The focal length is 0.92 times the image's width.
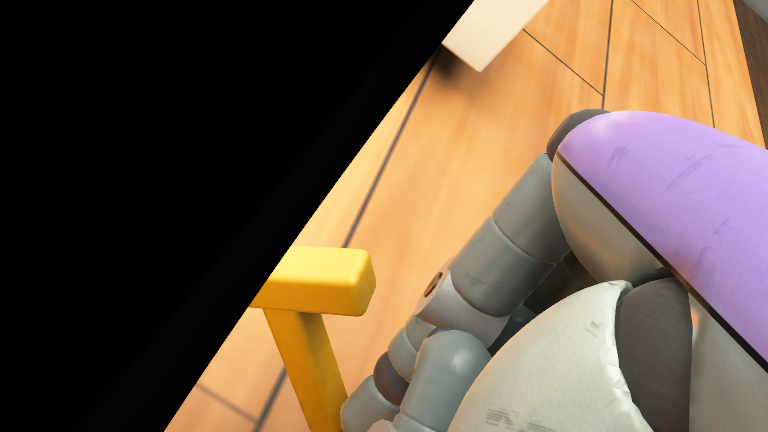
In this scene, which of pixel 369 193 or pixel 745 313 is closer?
pixel 745 313

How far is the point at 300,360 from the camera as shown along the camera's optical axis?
17.6 centimetres

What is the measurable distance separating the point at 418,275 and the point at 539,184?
0.526ft

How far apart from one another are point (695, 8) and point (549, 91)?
0.406 meters

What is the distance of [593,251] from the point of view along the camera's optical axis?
10.2 cm

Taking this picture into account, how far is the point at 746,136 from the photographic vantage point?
618 millimetres

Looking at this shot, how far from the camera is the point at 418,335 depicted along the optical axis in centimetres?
15.1

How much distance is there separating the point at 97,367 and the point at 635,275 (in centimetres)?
6.3

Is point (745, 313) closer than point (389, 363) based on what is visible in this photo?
Yes

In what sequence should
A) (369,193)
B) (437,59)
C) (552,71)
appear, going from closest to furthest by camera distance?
(369,193)
(437,59)
(552,71)

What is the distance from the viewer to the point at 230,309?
0.023 m

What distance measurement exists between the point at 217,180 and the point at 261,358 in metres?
0.191

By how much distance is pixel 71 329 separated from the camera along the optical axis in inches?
2.38

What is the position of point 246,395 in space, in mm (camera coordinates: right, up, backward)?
(-42, -55, -217)

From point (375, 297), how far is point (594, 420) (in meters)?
0.193

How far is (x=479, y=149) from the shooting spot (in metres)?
0.366

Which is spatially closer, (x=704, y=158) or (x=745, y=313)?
(x=745, y=313)

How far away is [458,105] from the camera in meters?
0.378

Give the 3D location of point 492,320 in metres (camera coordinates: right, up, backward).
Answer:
(0.022, -0.021, -0.145)

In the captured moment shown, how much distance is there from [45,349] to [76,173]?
0.079 ft

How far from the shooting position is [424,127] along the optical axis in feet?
1.144

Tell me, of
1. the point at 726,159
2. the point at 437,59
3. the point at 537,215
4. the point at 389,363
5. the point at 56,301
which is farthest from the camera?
the point at 437,59

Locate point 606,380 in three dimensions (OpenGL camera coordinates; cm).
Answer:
(2.4, -1.8, -7.8)
